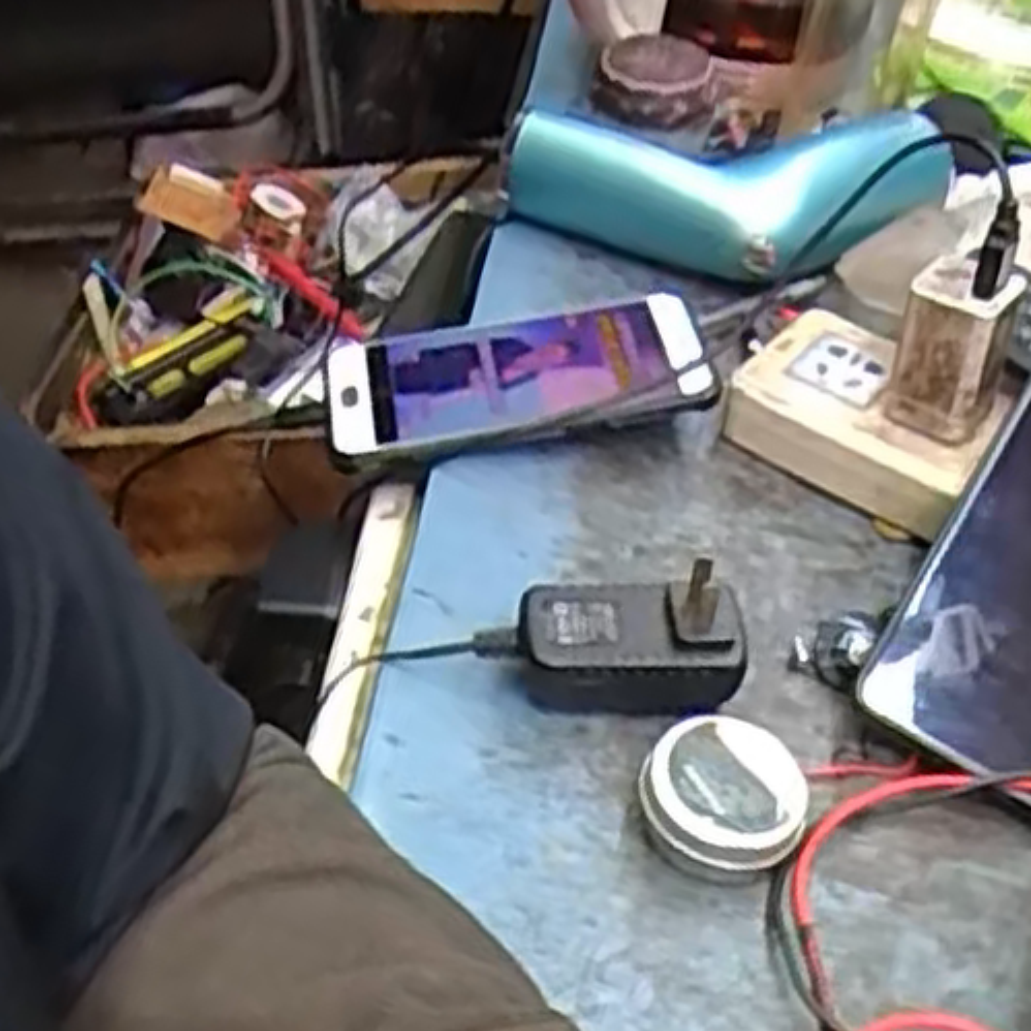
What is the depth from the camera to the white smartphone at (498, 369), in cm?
59.7
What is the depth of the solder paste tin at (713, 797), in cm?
45.0
